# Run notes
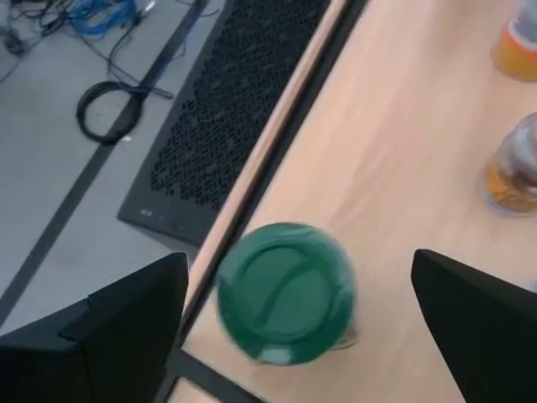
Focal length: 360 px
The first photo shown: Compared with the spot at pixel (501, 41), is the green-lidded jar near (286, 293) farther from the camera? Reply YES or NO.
NO
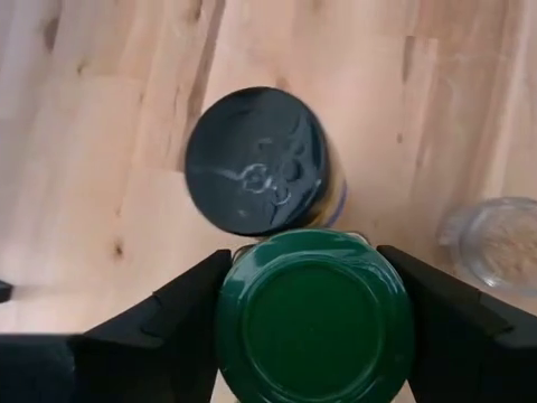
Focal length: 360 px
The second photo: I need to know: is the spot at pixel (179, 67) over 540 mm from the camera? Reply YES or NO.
NO
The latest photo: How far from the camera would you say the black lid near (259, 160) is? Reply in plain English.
The distance from the camera to the black lid near (259, 160) is 106 mm.
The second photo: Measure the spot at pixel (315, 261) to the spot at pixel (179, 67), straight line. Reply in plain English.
The spot at pixel (179, 67) lies at a distance from the spot at pixel (315, 261) of about 208 mm.
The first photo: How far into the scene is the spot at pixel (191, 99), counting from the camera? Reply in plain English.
Relative to the camera, the spot at pixel (191, 99) sits at a depth of 703 mm.
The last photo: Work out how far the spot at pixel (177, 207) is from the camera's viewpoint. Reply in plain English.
The estimated depth of the spot at pixel (177, 207) from the camera is 235 mm.
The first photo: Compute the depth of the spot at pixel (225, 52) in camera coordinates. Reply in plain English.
The spot at pixel (225, 52) appears at a camera distance of 733 mm.
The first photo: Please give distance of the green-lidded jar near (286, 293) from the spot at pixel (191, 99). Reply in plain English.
The Euclidean distance from the green-lidded jar near (286, 293) to the spot at pixel (191, 99) measures 653 mm.
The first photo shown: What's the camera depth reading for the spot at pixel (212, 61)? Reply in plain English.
The camera sees the spot at pixel (212, 61) at a depth of 729 mm.
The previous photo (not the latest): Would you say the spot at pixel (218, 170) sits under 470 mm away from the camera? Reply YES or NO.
NO
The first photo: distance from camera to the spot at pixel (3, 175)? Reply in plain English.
Along the camera's viewing axis, the spot at pixel (3, 175) is 1479 mm out.
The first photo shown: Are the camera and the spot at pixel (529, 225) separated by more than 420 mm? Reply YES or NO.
NO
